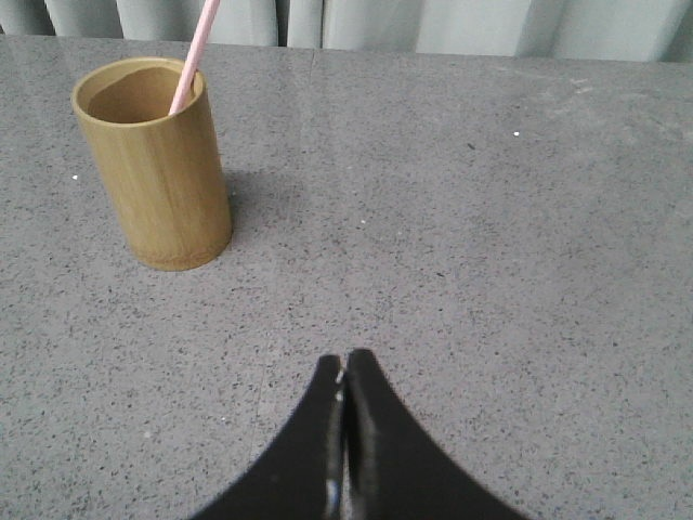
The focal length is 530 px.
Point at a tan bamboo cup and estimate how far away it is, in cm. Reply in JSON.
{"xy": [157, 157], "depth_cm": 32.0}
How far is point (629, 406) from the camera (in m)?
0.335
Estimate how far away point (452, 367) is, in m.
0.350
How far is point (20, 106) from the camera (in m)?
0.541
